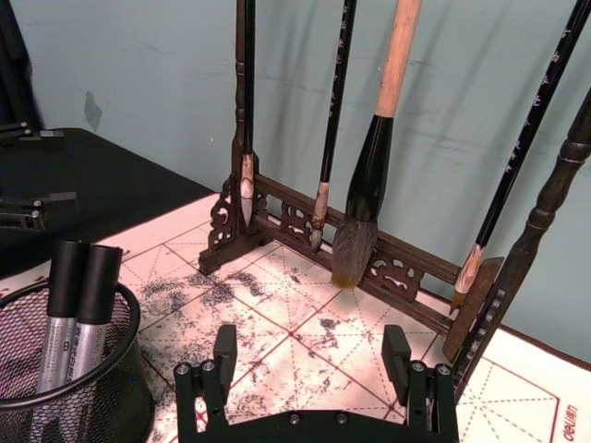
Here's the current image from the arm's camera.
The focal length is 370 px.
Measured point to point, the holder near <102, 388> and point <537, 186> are 34.4 centimeters apart.
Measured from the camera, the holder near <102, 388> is 18.7 centimeters away.
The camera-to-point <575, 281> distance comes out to 30.9 centimeters.
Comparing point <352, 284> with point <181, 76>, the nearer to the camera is point <352, 284>.
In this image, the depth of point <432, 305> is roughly 35.9 centimeters.
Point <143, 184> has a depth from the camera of 55.1 centimeters.
